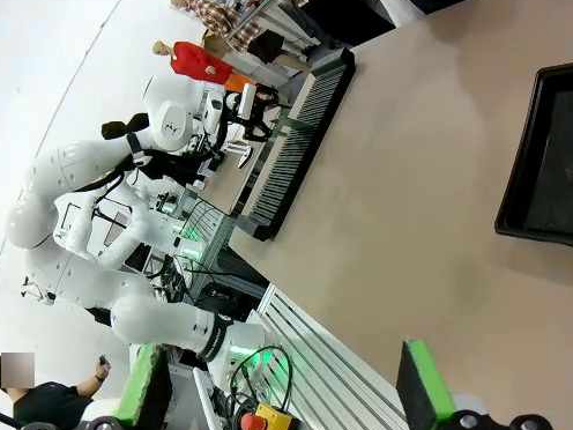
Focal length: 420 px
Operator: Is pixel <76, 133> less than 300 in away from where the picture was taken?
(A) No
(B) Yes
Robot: (B) Yes
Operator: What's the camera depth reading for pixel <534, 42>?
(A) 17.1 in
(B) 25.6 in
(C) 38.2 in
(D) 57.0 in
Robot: (A) 17.1 in
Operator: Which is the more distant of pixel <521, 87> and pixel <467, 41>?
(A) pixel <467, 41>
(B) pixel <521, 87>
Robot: (A) pixel <467, 41>
